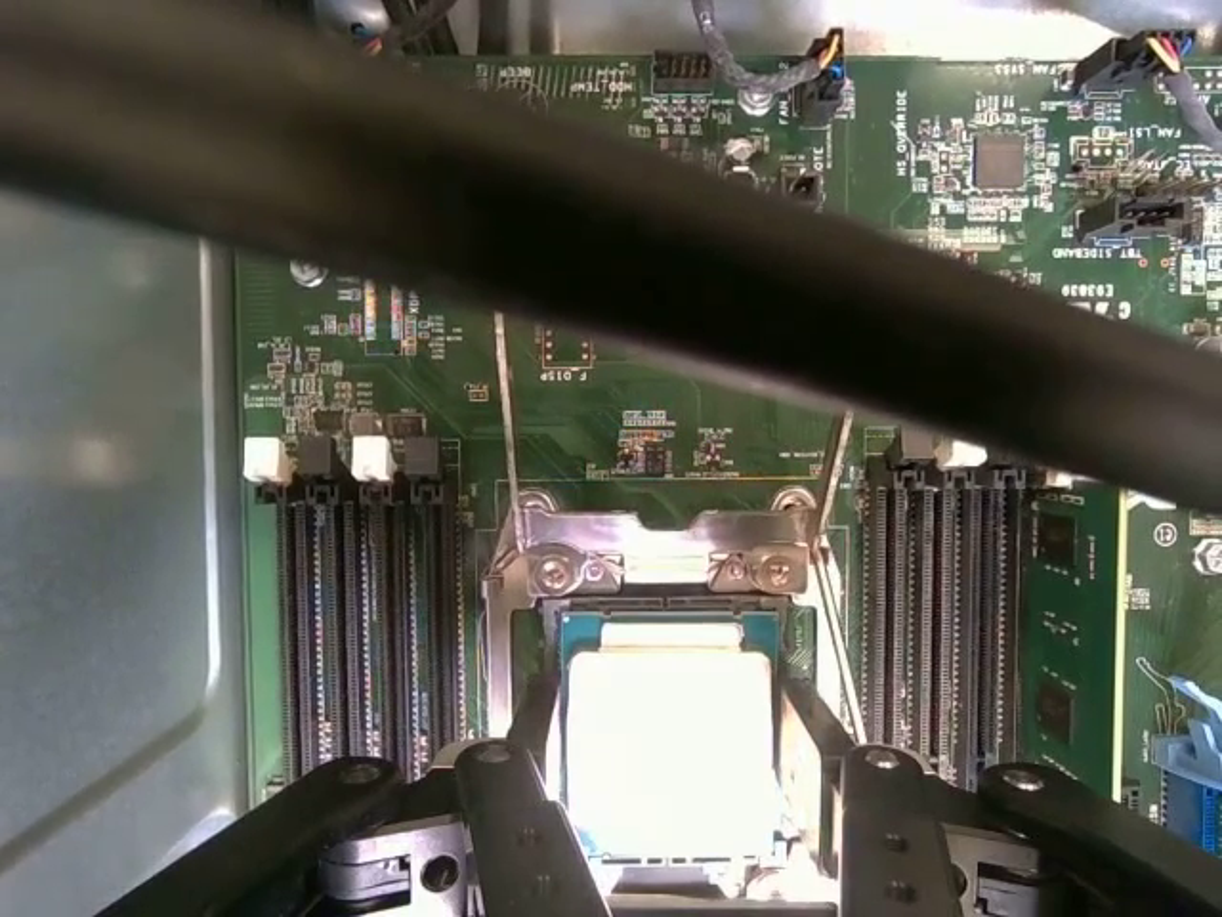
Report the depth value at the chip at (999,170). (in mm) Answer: Somewhere near 158 millimeters.
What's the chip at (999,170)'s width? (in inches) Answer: 0.4 inches, roughly.
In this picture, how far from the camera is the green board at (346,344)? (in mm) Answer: Its depth is about 158 millimeters.
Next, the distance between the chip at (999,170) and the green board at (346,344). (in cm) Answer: Straight line: 14.3 centimeters.
